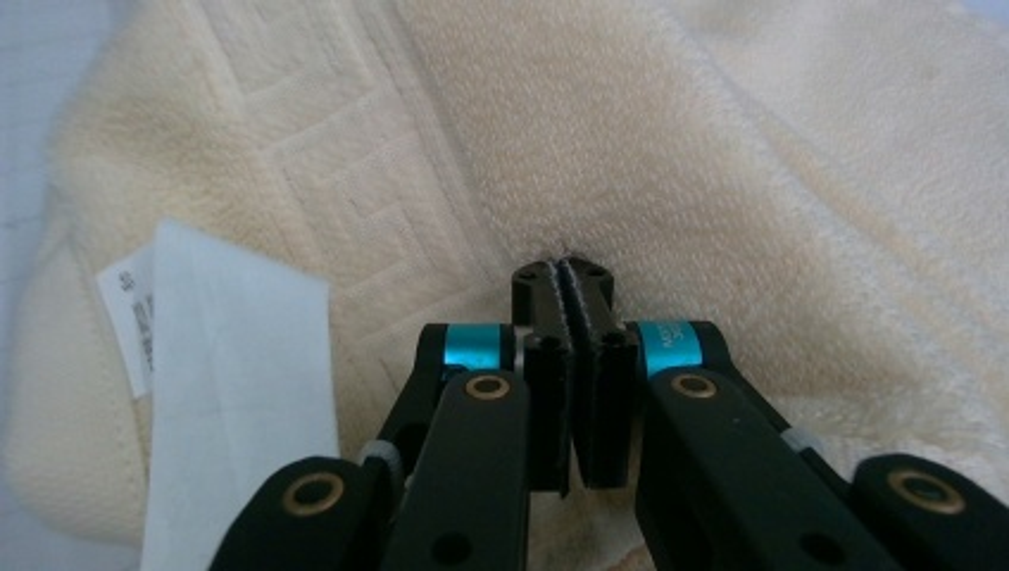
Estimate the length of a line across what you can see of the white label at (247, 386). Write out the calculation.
Actual span ≈ 3.3 cm
Edges: (152, 401), (328, 374)
Apparent span = √((328 - 152)² + (401 - 374)²) = 178 px
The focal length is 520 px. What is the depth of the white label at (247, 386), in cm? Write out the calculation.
Distance from the camera = focal length × actual span / apparent span = 520 × 3.3 / 178 = 9.6 cm
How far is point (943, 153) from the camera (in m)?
0.17
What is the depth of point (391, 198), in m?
0.13
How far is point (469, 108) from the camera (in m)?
0.14
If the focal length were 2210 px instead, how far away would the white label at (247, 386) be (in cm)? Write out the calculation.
Distance from the camera = focal length × actual span / apparent span = 2210 × 3.3 / 178 = 41.0 cm
